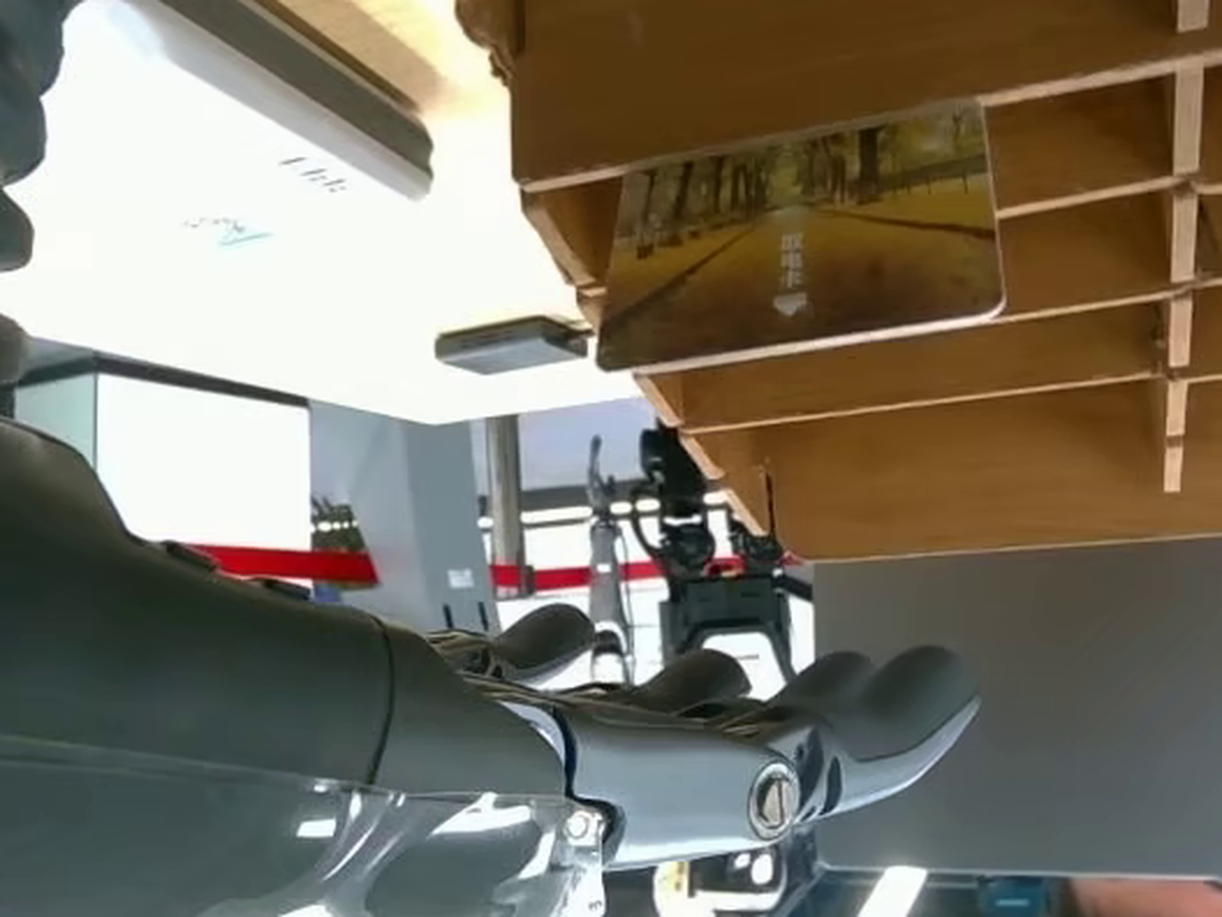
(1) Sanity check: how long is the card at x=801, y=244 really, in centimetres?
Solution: ~5 centimetres
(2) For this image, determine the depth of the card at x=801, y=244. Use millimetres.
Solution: ~135 millimetres
